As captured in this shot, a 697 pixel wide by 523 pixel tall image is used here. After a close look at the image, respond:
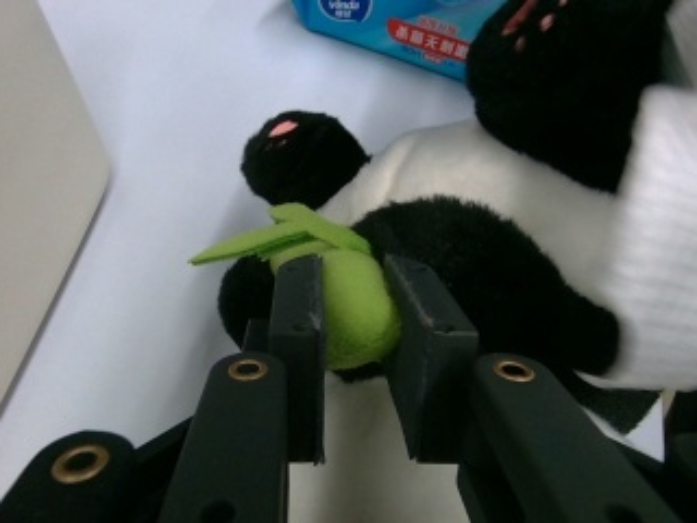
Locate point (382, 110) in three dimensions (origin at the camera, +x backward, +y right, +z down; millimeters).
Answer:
(-306, 21, -97)

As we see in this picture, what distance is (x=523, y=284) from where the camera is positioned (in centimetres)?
12.0

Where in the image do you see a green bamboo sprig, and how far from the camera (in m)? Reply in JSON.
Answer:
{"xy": [343, 288], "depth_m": 0.095}

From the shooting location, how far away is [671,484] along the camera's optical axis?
0.192 feet

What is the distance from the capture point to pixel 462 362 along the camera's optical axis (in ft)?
0.248

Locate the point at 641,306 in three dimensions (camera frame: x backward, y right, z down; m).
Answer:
(-0.101, 0.060, 0.009)

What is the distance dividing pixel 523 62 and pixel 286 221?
0.250 feet

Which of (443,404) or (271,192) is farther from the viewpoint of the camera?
(271,192)

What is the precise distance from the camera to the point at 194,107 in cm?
29.4

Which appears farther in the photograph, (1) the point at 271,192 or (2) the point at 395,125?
(2) the point at 395,125

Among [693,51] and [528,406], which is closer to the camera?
[528,406]

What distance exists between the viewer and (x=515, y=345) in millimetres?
121

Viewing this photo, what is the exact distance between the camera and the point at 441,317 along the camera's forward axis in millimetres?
78

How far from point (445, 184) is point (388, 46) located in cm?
21.9

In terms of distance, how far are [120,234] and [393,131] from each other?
0.566 feet

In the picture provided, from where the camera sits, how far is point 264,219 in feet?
0.857

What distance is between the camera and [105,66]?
304 mm

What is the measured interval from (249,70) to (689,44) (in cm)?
26.6
